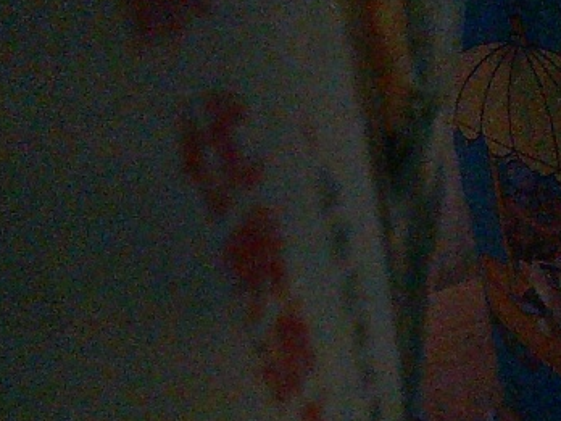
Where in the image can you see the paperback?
(102,275)

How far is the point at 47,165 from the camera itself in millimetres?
50

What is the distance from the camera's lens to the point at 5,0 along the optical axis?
0.050 metres

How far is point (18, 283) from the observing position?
0.049 metres

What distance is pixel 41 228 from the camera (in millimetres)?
50

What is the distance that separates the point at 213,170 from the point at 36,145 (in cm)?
1.4

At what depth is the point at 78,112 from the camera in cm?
5.1

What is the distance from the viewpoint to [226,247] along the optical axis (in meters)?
0.057

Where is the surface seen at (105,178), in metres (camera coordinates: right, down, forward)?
(-0.014, -0.002, 0.052)

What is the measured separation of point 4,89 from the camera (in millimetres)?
49

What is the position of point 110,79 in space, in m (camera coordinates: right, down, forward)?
(-0.013, -0.010, 0.052)

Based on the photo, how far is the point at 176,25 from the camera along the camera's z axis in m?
0.054
